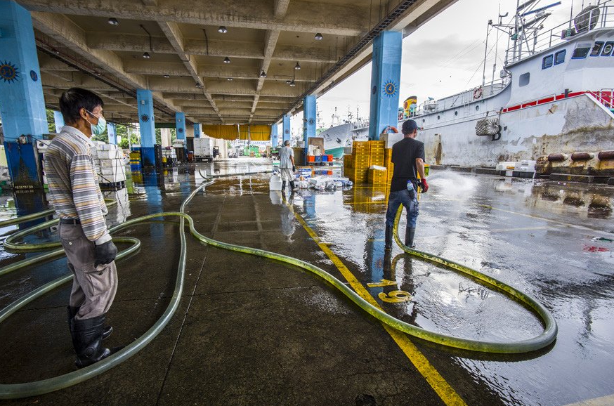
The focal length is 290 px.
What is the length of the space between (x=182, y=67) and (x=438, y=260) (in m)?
18.4

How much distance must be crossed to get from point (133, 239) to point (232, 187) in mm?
7772

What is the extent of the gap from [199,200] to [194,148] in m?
28.0

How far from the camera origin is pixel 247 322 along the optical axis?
2.65 metres

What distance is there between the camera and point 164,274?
3702 millimetres

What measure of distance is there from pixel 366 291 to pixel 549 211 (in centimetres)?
709

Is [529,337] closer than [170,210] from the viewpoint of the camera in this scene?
Yes

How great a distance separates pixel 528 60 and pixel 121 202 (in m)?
24.3

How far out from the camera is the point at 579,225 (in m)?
6.16

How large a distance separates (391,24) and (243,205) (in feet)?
30.1

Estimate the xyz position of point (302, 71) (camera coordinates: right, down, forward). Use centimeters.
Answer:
(-33, -887, 2015)

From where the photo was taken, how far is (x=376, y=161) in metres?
13.1

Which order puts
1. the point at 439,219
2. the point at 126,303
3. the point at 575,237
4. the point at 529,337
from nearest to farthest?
the point at 529,337
the point at 126,303
the point at 575,237
the point at 439,219

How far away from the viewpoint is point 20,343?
2.35 m

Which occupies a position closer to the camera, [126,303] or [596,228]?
[126,303]

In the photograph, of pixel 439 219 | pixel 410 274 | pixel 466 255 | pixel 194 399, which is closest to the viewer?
pixel 194 399

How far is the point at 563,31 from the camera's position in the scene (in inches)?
684

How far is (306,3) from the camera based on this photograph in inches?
450

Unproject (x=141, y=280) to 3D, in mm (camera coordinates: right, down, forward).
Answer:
(-1998, 938, 3508)

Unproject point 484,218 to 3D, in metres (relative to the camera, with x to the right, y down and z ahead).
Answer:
(4.05, 0.37, 6.79)

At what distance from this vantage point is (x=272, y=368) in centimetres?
208

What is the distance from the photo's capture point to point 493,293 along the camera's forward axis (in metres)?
3.23

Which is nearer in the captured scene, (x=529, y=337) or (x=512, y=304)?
(x=529, y=337)
